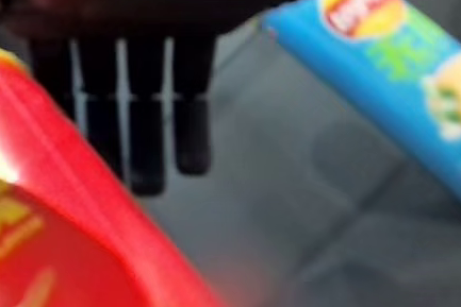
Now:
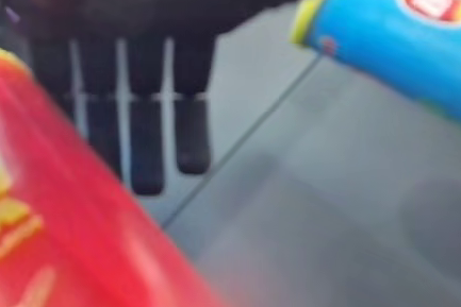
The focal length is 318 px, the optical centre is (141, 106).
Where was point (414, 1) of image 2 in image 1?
[332, 18]
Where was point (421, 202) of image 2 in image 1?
[326, 137]
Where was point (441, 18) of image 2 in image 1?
[346, 33]
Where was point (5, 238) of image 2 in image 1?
moved
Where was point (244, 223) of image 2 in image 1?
hidden
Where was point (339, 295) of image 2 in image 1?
[258, 197]
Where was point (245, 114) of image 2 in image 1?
hidden
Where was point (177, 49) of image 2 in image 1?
on the gripper
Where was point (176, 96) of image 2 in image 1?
on the gripper
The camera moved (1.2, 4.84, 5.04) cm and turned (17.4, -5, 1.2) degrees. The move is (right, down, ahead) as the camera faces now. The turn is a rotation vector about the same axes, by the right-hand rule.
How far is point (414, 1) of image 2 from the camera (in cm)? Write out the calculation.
Same point in image 1: (332, 18)
Lens distortion: small
With the camera's turn undone = (332, 18) rotated by (-17.4, 5, -1.2) degrees = (362, 110)
Disparity in y = 110 − 1 = 109 px
Pixels from centre = 110 − 106 = 4 px
Depth = (focal length × move down − pixels from centre × move ahead) / disparity = (318 × 4.84 − 4 × 5.04) / 109 = (1539.12 − 20.16) / 109 = 1518.96 / 109 = 13.9 cm
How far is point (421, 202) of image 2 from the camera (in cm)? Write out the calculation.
Same point in image 1: (326, 137)
Lens distortion: small
With the camera's turn undone = (326, 137) rotated by (-17.4, 5, -1.2) degrees = (385, 241)
Disparity in y = 241 − 202 = 39 px
Pixels from centre = 241 − 106 = 135 px
Depth = (focal length × move down − pixels from centre × move ahead) / disparity = (318 × 4.84 − 135 × 5.04) / 39 = (1539.12 − 680.4) / 39 = 858.72 / 39 = 22.0 cm
